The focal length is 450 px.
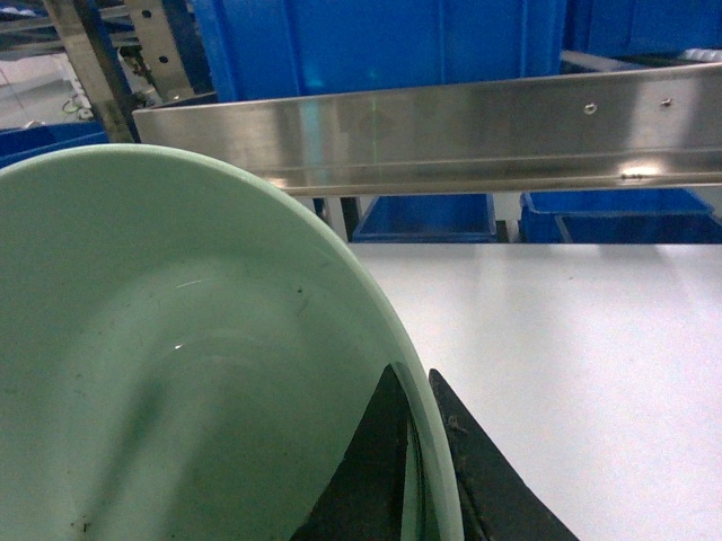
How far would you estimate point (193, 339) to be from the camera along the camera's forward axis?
0.12 meters

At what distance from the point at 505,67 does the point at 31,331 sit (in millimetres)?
413

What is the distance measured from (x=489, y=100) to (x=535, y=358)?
8.99 inches

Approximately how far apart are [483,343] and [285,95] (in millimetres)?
313

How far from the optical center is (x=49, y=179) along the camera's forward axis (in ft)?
0.26

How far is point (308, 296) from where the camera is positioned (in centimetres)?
9.9

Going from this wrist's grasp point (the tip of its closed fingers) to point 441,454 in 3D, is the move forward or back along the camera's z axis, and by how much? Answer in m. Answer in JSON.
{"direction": "back", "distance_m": 0.030}

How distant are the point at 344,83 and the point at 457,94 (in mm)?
114

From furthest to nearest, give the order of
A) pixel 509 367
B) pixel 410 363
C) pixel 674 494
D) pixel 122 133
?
pixel 122 133
pixel 509 367
pixel 674 494
pixel 410 363

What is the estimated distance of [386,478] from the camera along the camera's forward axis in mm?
67

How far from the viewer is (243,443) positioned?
0.11 meters

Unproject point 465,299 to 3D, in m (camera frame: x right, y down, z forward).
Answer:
(0.098, 0.018, 0.458)

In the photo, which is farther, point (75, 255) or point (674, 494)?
point (674, 494)

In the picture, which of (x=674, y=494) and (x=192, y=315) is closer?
(x=192, y=315)

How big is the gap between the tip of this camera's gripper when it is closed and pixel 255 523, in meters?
0.05

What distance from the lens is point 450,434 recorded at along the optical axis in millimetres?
75

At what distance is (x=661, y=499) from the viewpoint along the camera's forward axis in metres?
0.28

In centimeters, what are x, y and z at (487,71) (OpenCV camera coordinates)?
(10.9, -19.2, 40.9)

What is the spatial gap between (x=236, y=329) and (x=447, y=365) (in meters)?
0.30

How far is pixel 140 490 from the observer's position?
11.7 cm

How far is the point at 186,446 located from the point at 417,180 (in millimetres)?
378

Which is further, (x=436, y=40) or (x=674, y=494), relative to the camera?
(x=436, y=40)

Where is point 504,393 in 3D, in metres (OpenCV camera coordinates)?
(0.108, 0.089, 0.358)

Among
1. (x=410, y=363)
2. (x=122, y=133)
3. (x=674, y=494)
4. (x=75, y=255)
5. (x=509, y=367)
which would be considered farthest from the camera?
(x=122, y=133)

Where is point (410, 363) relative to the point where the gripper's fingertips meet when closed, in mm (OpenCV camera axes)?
(-2, -9, -25)

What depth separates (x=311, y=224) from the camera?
0.226 feet

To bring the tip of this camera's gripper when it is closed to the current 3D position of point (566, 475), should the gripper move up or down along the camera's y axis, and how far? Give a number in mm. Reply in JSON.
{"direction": "down", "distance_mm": 106}
